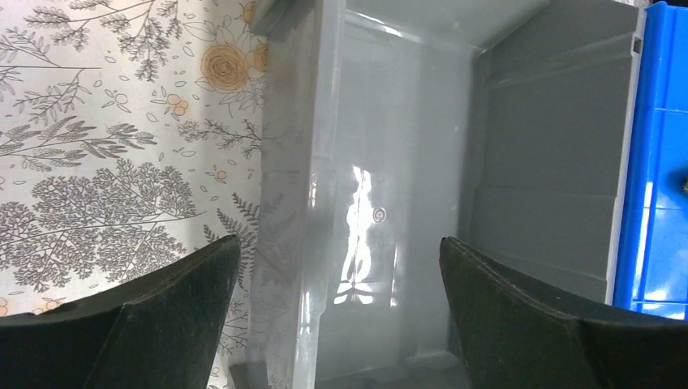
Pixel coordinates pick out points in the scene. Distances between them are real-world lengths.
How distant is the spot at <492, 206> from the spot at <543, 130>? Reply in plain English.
That's roughly 0.099 m.
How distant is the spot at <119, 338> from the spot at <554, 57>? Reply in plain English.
That's roughly 0.411 m.
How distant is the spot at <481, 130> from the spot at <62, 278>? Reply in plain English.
That's roughly 0.438 m.
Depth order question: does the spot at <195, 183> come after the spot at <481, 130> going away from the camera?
No
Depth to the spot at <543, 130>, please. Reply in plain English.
The spot at <543, 130> sits about 0.353 m away.
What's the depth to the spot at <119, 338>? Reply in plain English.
0.070 m or so.
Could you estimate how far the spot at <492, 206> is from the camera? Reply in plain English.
The spot at <492, 206> sits about 0.406 m away.
